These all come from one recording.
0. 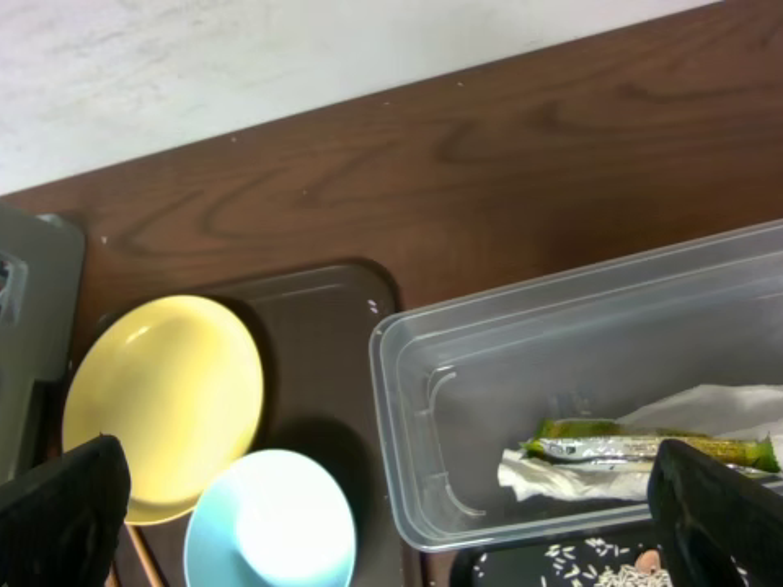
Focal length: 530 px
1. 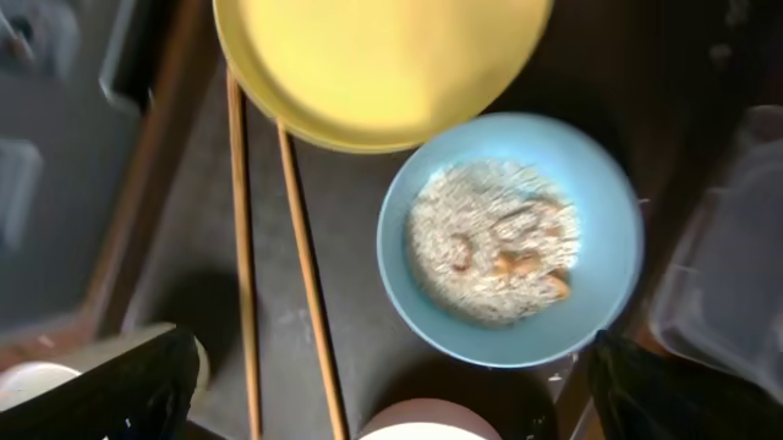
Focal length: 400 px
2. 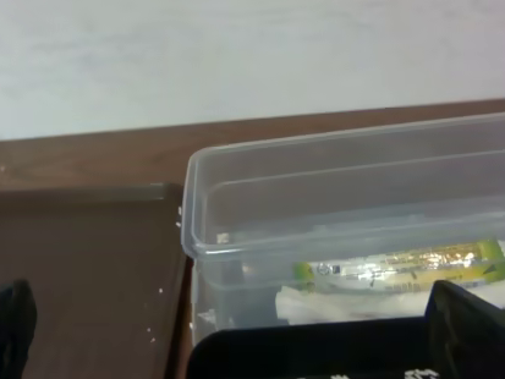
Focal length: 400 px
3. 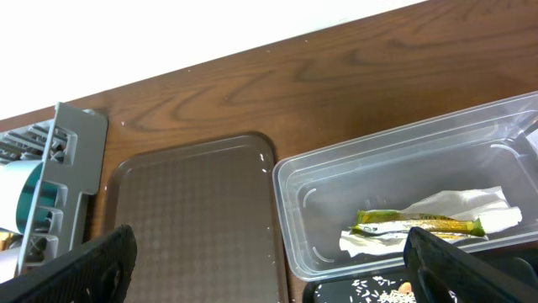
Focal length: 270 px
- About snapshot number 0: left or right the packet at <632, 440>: right
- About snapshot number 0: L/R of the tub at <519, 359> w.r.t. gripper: right
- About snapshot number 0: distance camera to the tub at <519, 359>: 0.39 metres
